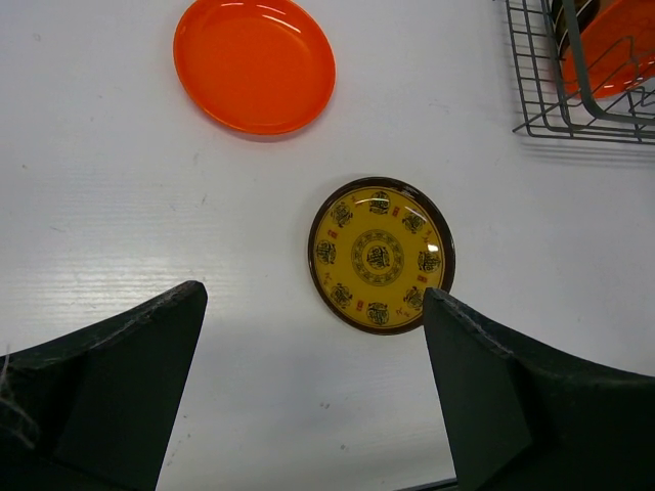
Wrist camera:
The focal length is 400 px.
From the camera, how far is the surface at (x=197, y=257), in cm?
The surface at (x=197, y=257) sits about 34.6 cm away.
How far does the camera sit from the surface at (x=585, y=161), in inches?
19.6 in from the camera.
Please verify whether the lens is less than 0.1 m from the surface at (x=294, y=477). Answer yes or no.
No
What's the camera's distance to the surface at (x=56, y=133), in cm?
I'd estimate 33.0 cm.
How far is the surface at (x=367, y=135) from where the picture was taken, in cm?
Maybe 41.4 cm.
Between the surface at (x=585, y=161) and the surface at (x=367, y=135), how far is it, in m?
Roughly 0.294 m.
